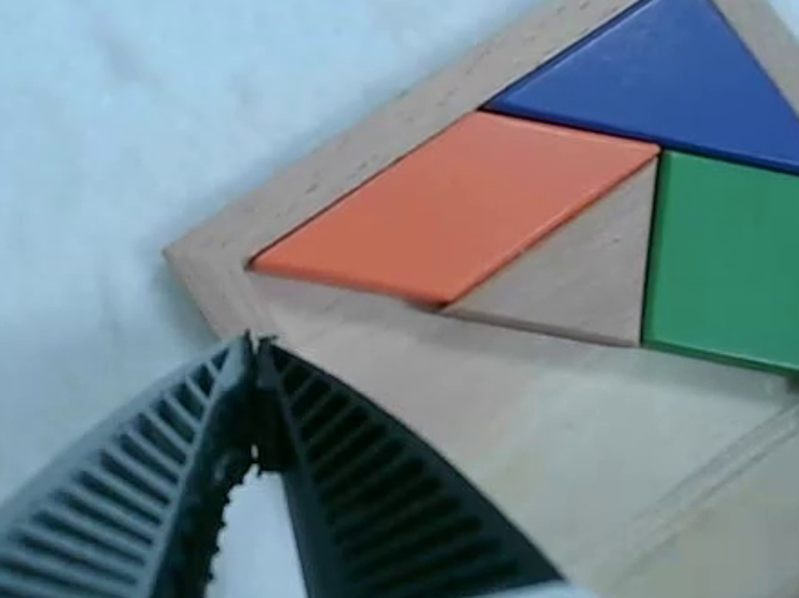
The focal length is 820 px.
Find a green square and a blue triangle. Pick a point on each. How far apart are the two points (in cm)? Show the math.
Green square: pixel (748, 242), depth ≈ 14.3 cm
Blue triangle: pixel (663, 75), depth ≈ 14.9 cm
Offset across the image ≈ 3.2 cm
Depth offset = 14.9 − 14.3 = 0.6 cm
Straight-line distance = √(offset across the image² + depth offset²) = √(3.2² + 0.6²) = 3.3 cm
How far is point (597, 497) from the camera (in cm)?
14.3
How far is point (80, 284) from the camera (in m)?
0.146
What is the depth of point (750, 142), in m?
0.147
